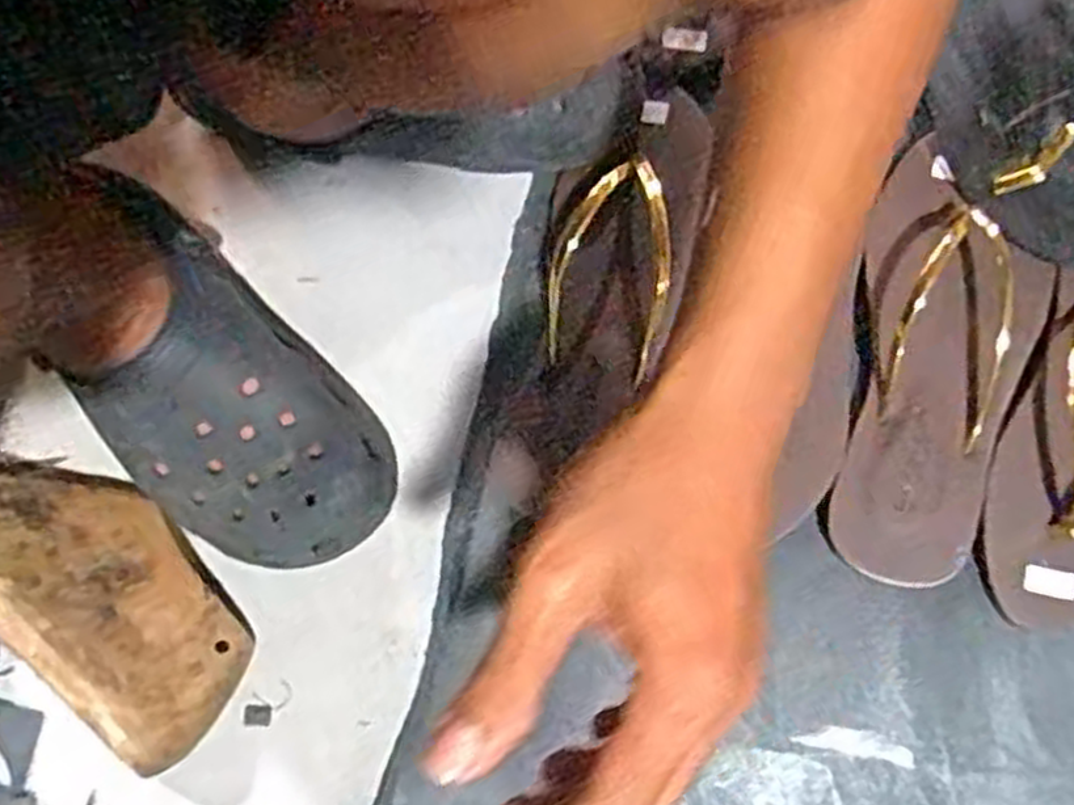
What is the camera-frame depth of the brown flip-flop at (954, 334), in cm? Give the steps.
Opposite edges: (935, 136), (849, 565)
Actual size across the line of sight: about 22.1 cm
Size in pixels = sqrt((935 - 849)^2 + (565 - 136)^2) = 438 px
Focal length: about 980 px
Distance = focal length * actual size / size in pixels = 980 * 22.1 / 438 = 49.4 cm
